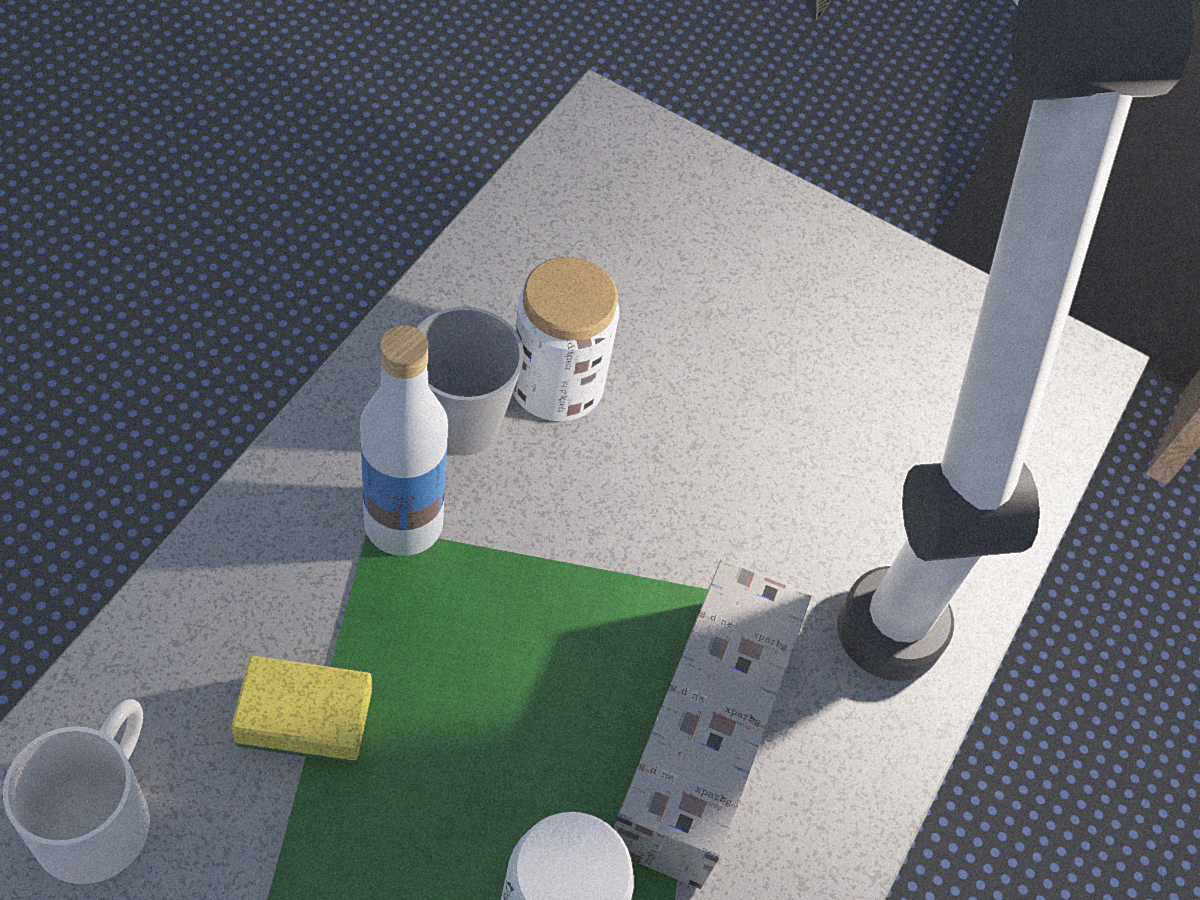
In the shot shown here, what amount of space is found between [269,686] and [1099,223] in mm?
1510

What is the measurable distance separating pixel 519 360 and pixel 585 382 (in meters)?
0.07

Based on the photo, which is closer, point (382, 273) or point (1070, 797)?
point (1070, 797)

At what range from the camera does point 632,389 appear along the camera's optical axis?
4.065 feet

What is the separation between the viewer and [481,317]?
1.15m

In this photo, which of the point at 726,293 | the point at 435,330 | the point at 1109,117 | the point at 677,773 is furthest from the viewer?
the point at 726,293

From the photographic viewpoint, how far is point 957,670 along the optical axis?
1.14 meters

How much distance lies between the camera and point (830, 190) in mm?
2389

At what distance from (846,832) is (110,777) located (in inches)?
20.10

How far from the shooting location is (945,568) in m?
1.01

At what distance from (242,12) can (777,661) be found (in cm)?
179.9

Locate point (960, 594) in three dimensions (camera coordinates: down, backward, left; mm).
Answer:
(113, -1171, -282)

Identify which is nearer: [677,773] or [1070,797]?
[677,773]

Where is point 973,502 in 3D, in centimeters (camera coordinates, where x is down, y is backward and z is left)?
(3.3, -95.1, -23.7)

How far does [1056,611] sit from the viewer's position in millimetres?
2028

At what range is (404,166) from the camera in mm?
2315

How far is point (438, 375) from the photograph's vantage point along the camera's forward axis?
3.887 ft
